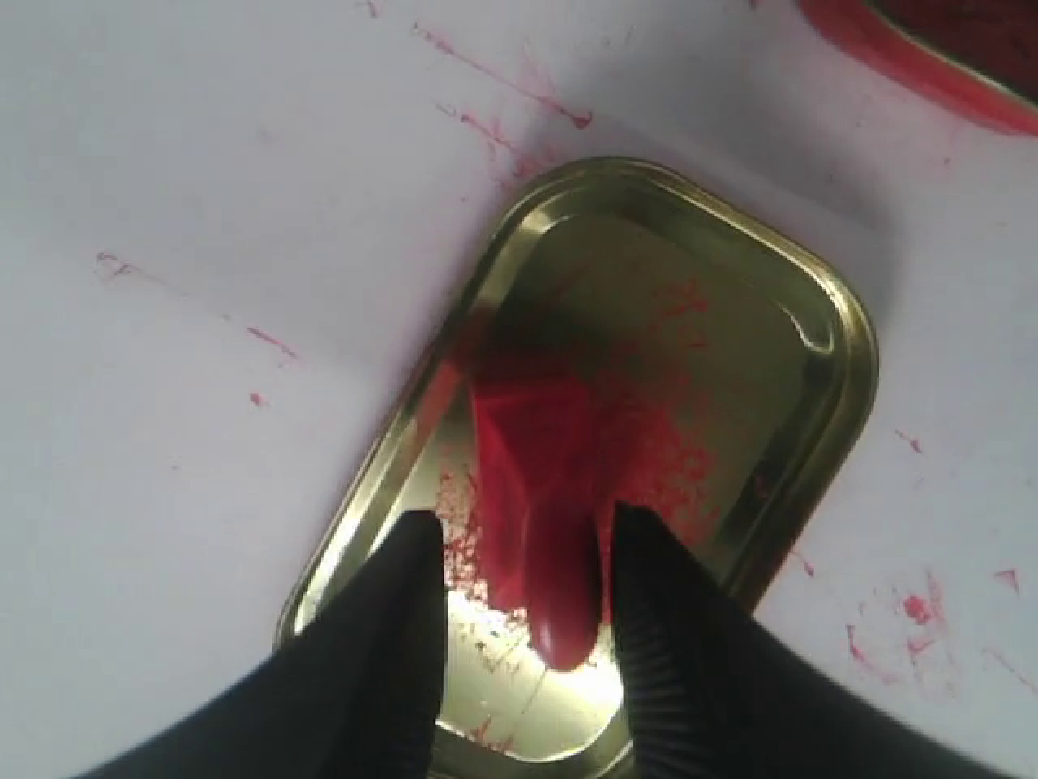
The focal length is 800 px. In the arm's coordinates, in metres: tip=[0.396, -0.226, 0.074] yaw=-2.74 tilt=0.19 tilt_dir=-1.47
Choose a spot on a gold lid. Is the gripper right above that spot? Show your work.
Gold lid: at (844, 349)
Where the gripper would land: (525, 556)
Error right in the picture ≈ 0.068 m
Error up in the picture ≈ 0.025 m
Picture right, in the arm's axes = (cos(yaw), sin(yaw)) = (cos(-2.74), sin(-2.74)) = (-0.920, -0.391)
Picture up, in the arm's axes = (-sin(yaw), cos(yaw)) = (0.391, -0.920)
Move = error right × picture right + error up × picture up = 0.068 × (-0.920, -0.391) + 0.025 × (0.391, -0.920) = (-0.053, -0.050) m
New position = tip + move = (0.396, -0.226) + (-0.053, -0.050) = (0.343, -0.276) m
Distance to move = √((-0.053)² + (-0.050)²) = 0.073 m
Lined up (within 0.02 m)? 0.073 ≥ 0.02, so no
